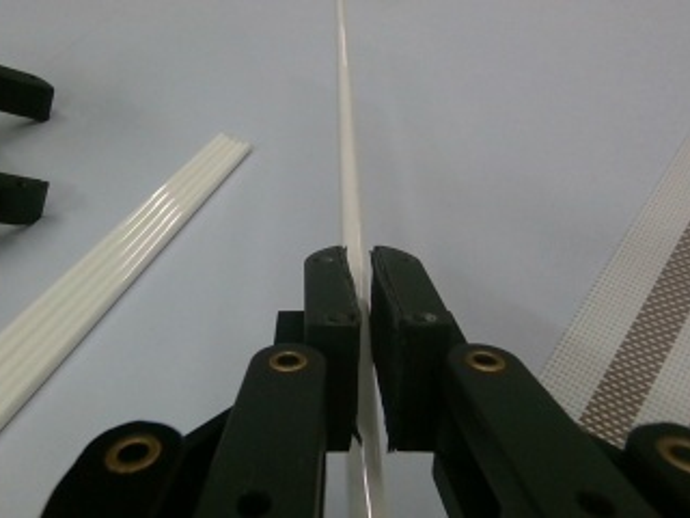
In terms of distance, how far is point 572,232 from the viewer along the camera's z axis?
172 mm

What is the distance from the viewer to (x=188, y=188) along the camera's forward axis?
0.686 feet

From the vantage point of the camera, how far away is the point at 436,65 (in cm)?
23.5

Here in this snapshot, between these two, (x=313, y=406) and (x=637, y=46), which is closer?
(x=313, y=406)

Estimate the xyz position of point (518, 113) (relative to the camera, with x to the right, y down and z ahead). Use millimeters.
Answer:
(75, -64, 208)

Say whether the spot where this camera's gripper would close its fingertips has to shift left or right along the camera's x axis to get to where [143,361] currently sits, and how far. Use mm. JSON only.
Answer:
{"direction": "left", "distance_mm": 76}

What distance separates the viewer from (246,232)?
0.631 feet

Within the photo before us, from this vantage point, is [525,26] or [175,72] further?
[175,72]

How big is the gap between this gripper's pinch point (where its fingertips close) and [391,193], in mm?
88

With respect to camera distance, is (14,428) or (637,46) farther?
(637,46)

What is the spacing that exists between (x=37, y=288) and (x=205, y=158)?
0.092 metres

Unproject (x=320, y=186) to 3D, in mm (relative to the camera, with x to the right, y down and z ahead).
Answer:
(-11, -31, 201)

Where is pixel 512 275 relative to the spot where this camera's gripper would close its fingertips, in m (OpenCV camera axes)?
(0.055, -0.001, 0.052)

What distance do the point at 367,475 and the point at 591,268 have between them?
11.9 cm

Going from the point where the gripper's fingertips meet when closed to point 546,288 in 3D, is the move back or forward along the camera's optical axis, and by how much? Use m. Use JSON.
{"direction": "forward", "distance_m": 0.048}

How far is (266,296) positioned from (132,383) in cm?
5.6

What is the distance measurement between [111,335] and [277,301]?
0.065 metres

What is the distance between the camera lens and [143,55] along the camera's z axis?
0.284 meters

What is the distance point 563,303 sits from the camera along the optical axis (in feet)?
0.514

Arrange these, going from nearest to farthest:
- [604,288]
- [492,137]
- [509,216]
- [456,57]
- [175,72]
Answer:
[604,288] → [509,216] → [492,137] → [456,57] → [175,72]

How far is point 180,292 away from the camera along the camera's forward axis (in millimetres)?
180

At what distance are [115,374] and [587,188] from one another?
7.39 inches

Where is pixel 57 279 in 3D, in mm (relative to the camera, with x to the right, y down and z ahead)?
(-123, 9, 193)

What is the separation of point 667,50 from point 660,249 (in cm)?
11.3

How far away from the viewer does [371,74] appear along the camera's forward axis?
23.9cm

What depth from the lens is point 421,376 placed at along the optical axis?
0.076m

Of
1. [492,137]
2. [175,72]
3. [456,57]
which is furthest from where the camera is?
[175,72]
